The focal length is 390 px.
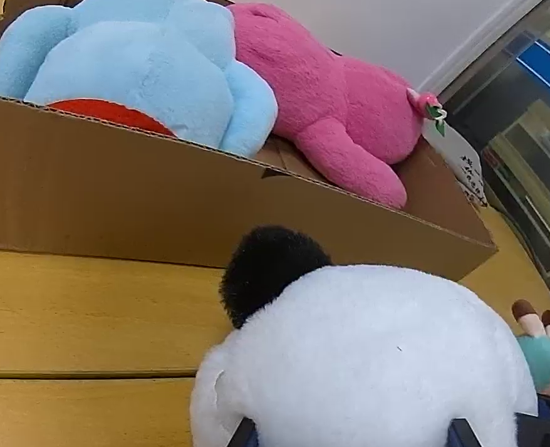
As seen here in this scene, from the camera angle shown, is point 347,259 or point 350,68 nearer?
point 347,259

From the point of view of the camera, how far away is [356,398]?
9.8cm

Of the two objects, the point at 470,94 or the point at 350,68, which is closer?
the point at 350,68

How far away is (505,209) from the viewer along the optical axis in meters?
0.899

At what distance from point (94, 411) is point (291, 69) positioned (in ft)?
0.973

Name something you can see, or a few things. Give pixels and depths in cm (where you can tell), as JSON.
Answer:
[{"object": "white panda plush", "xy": [351, 391], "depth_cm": 9.9}, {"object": "pink plush", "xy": [326, 103], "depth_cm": 36.8}, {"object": "blue plush", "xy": [132, 59], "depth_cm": 16.4}, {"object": "open cardboard box", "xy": [132, 190], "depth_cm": 17.3}, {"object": "table", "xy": [7, 422]}]

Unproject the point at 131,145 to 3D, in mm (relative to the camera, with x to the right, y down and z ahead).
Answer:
(-61, -35, 154)

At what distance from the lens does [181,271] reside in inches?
8.83

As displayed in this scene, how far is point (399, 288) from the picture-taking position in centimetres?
12.5

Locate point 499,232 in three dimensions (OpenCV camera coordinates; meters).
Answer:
(0.474, -0.001, 0.733)

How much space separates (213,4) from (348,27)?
2.428ft

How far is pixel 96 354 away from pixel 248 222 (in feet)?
0.341

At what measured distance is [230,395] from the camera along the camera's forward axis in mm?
110

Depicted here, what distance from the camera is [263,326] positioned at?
0.119 meters

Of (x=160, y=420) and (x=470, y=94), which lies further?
(x=470, y=94)

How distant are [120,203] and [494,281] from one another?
53.0 cm

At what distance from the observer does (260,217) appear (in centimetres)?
21.1

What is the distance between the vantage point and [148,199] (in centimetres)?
18.0
